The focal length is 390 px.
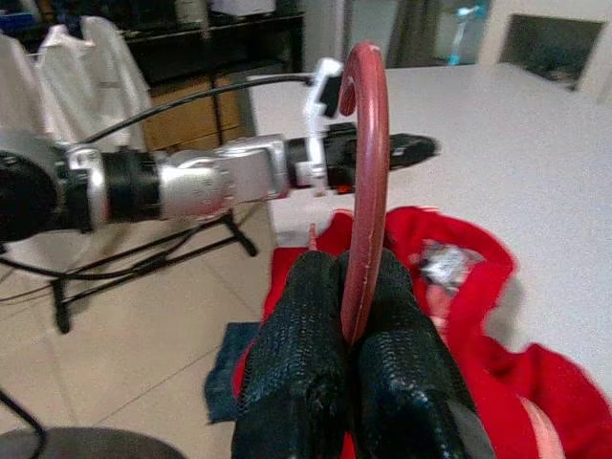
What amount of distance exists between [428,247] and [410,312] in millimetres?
325

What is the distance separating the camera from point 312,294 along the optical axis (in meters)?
0.070

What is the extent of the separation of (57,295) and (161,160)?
48.16 inches

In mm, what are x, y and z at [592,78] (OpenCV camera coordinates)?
(756, -388, 1019)

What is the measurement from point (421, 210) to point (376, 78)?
1.174 ft

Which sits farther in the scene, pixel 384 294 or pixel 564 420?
pixel 564 420

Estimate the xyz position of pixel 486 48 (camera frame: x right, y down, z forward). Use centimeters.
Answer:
(54.7, -54.2, 117.5)

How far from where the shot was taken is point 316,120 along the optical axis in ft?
1.148

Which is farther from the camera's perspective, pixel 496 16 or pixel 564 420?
pixel 496 16

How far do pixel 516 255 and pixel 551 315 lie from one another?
0.270 ft

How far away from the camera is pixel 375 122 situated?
6.0cm

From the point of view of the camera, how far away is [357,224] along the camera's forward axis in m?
0.061

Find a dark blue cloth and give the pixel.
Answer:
(229,372)

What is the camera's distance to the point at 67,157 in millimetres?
275

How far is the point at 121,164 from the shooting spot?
11.50 inches

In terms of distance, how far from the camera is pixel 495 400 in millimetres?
249

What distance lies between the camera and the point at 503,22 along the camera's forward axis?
3.656 ft

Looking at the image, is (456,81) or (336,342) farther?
(456,81)
